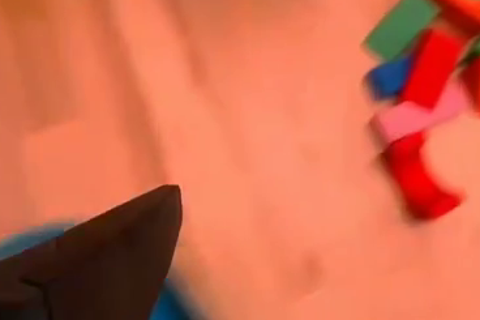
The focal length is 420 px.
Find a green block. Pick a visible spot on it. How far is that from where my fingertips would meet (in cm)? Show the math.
Where the fingertips would meet: at (336, 200), depth ≈ 10.9 cm
Green block: at (411, 16), depth ≈ 34.6 cm
Forward = object depth − fingertip depth = 34.6 − 10.9 = 23.7 cm
Right of the fingertips ≈ 8.5 cm
Down from the fingertips ≈ -11.1 cm
Total distance = √(forward² + right² + down²) = √(23.7² + 8.5² + (-11.1)²) = 27.5 cm
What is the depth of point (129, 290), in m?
0.08
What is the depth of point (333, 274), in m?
0.30
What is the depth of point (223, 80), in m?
0.33
